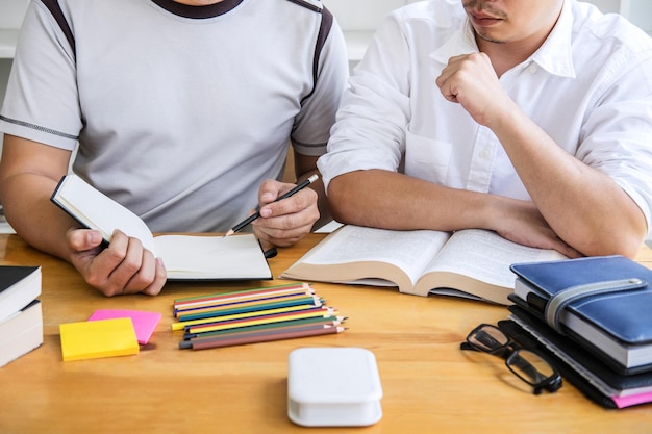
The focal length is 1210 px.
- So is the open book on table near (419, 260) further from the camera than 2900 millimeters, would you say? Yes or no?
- No.
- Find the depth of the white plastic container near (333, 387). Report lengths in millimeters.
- Its depth is about 1083 millimeters.
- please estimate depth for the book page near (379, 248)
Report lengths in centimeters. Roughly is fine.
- It's 144 centimeters away.
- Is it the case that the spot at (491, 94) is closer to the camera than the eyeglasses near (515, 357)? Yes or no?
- No.
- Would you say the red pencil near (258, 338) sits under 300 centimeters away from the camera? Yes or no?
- Yes.
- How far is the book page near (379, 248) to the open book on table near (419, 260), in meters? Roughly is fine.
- That's roughly 0.06 meters.
